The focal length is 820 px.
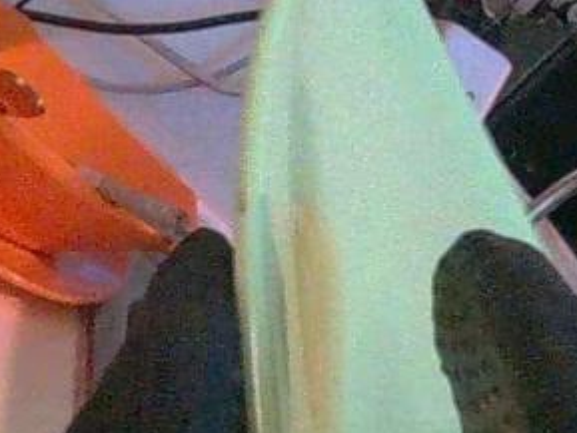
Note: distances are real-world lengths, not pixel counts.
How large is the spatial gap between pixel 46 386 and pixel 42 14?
0.287m

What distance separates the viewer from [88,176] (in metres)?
0.323

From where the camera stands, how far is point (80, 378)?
336 millimetres

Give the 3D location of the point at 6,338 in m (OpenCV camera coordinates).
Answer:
(-0.108, 0.047, 0.309)

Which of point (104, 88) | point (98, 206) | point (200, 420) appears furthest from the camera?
point (104, 88)

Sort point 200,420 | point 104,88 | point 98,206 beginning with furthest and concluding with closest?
point 104,88 → point 98,206 → point 200,420

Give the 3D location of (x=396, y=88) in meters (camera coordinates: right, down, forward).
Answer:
(0.026, -0.031, 0.196)

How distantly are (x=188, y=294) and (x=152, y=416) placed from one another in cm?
1.5

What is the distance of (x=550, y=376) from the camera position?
0.232 ft

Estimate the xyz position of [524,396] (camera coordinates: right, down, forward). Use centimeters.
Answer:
(2.1, 1.6, 7.2)

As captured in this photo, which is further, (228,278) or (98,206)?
(98,206)

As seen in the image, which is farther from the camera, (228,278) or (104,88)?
(104,88)

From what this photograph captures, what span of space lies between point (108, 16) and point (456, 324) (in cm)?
49.4

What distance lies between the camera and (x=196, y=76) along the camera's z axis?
0.571 meters

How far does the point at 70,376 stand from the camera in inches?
13.01

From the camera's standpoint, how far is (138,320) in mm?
76

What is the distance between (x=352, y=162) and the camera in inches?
6.44

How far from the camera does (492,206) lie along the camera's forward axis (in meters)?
0.226

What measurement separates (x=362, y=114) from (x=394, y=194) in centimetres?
1.9

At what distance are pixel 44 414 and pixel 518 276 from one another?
0.243 m

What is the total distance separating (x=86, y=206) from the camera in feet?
1.036

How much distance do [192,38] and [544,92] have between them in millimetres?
363
